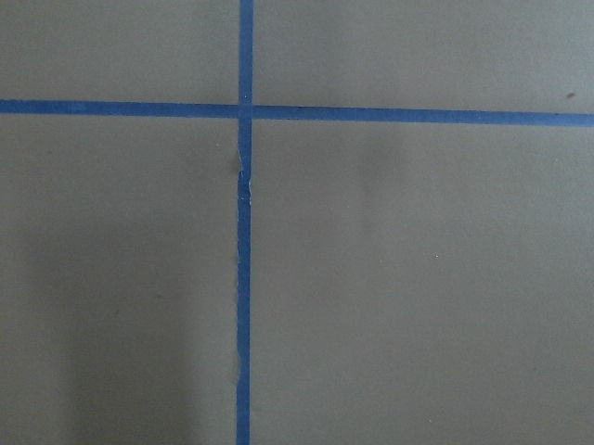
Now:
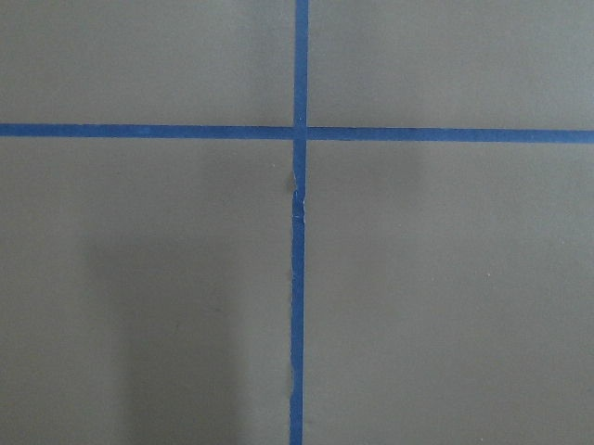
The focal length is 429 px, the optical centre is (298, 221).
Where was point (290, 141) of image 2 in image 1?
[235, 120]
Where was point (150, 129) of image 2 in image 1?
[85, 105]
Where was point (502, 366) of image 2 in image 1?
[450, 348]
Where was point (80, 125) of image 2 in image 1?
[7, 101]
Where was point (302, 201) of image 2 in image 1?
[247, 182]
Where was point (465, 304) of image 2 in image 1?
[413, 286]
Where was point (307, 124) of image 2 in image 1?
[253, 102]
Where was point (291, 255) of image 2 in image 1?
[237, 238]
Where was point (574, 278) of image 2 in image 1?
[520, 259]
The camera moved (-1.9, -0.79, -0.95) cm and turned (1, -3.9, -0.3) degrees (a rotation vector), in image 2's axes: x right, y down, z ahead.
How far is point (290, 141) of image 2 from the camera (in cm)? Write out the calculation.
Match in image 1: (235, 120)
Lens distortion: small
Corrected for the turn = (235, 120) rotated by (-1, 3.9, 0.3) degrees = (265, 128)
Disparity in x = 265 - 290 = -25 px
Pixels from centre = 265 - 298 = -33 px
Depth = (focal length * move right - pixels from centre * move ahead) / disparity = (429 * (-1.9) - (-33) * (-0.95)) / (-25) = (-815.1 - 31.35) / (-25) = -846.45 / (-25) = 33.9 cm
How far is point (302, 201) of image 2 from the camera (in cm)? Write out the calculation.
Match in image 1: (247, 182)
Lens distortion: small
Corrected for the turn = (247, 182) rotated by (-1, 3.9, 0.3) degrees = (277, 190)
Disparity in x = 277 - 302 = -25 px
Pixels from centre = 277 - 298 = -21 px
Depth = (focal length * move right - pixels from centre * move ahead) / disparity = (429 * (-1.9) - (-21) * (-0.95)) / (-25) = (-815.1 - 19.95) / (-25) = -835.05 / (-25) = 33.4 cm
